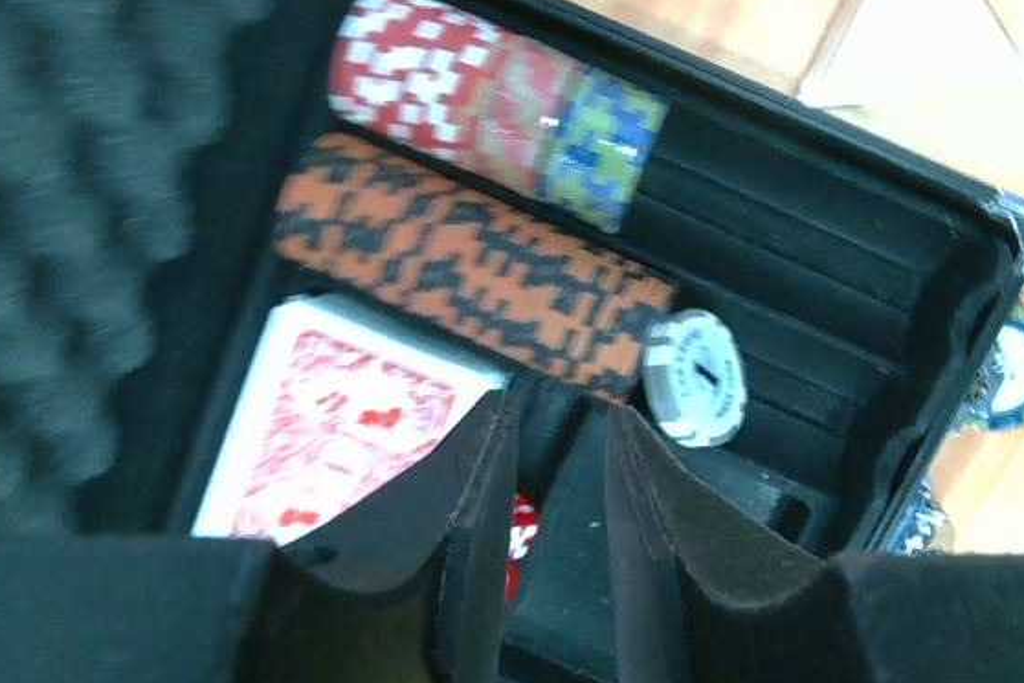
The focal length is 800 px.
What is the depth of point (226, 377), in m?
0.23
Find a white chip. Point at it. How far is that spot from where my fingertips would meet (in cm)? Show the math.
Where the fingertips would meet: pixel (559, 413), depth: about 14.9 cm
White chip: pixel (696, 377), depth: about 22.7 cm
Ahead = object depth - fingertip depth = 22.7 - 14.9 = 7.8 cm
Right of the fingertips: about 3.9 cm
Down from the fingertips: about -0.1 cm
Straight-line distance = sqrt(ahead^2 + right^2 + down^2) = sqrt(7.8^2 + 3.9^2 + (-0.1)^2) = 8.7 cm
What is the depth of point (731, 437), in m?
0.24
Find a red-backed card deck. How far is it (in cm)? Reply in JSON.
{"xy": [333, 426], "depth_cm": 24.0}
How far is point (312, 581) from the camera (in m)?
0.04
